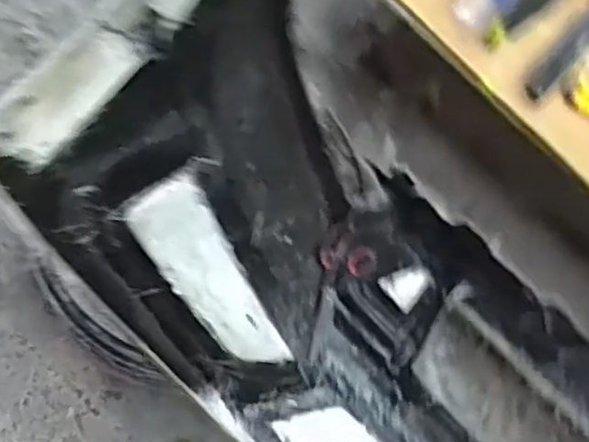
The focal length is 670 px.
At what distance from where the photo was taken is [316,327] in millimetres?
1136

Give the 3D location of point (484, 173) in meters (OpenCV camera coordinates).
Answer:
(0.451, -0.098, 1.714)

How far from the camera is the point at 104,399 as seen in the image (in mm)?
1266

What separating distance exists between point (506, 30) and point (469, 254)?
41.6 cm

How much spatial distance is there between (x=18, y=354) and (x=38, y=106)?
0.78m

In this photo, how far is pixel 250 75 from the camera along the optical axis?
3.077 ft

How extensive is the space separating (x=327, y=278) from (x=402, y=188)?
0.22 m

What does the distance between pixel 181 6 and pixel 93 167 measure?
0.701 ft

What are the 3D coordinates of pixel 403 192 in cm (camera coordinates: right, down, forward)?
(18.5, -3.9, 121.3)

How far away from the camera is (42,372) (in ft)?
4.12

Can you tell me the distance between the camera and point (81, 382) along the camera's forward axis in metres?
1.26

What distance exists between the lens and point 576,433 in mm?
1251

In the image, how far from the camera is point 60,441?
1228mm

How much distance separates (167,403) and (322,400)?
1.228 ft

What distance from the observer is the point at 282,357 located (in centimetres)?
100.3

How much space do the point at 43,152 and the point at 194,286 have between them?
1.035 ft

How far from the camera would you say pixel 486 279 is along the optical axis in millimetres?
1276

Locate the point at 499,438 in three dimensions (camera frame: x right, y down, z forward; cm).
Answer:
(45.0, 48.6, 146.1)
